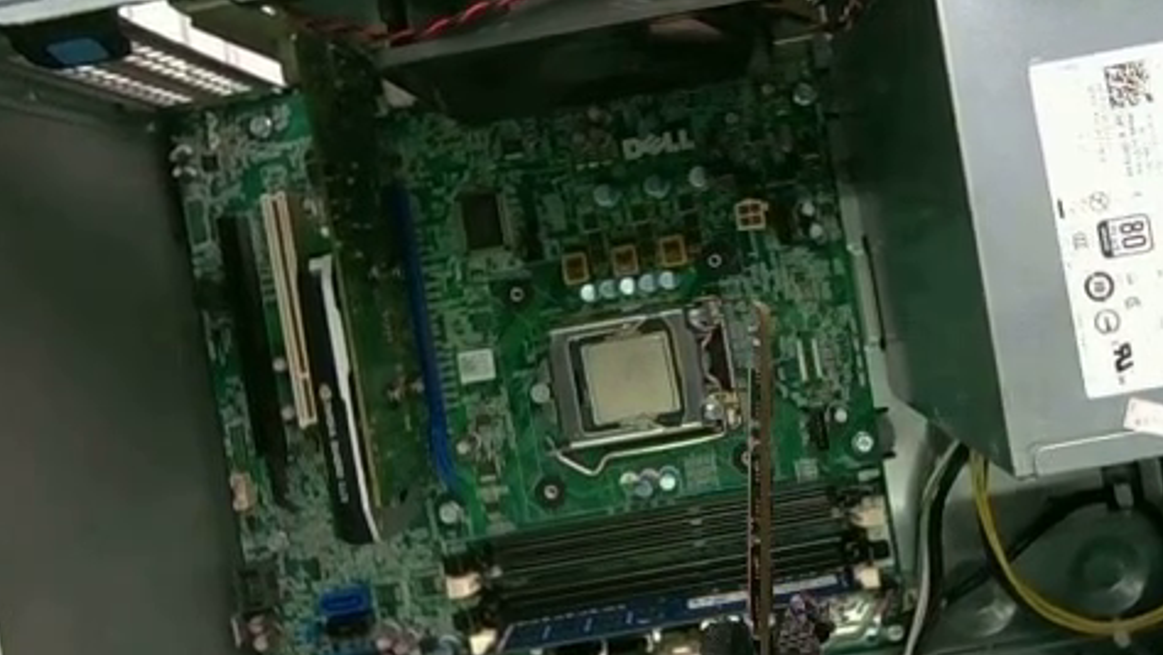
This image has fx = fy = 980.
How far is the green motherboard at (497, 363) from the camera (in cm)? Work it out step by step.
True size ≈ 24.1 cm
Edges: (220, 403), (858, 312)
Size in the image = sqrt((858 - 220)^2 + (403 - 312)^2) = 644 px
Depth = focal length * true size / size in the image = 980 * 24.1 / 644 = 36.7 cm
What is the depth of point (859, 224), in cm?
36.8
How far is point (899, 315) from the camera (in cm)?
33.2
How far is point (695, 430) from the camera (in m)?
0.36
